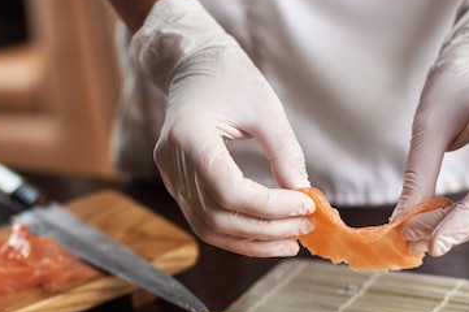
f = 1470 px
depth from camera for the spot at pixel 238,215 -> That's 80.2 cm.
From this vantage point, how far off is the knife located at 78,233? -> Somewhere near 93.8 cm.
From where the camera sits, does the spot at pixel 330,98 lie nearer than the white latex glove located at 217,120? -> no
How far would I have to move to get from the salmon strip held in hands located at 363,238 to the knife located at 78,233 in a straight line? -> I get 22.4 cm.
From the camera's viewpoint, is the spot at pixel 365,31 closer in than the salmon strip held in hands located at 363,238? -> no
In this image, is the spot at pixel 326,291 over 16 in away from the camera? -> yes
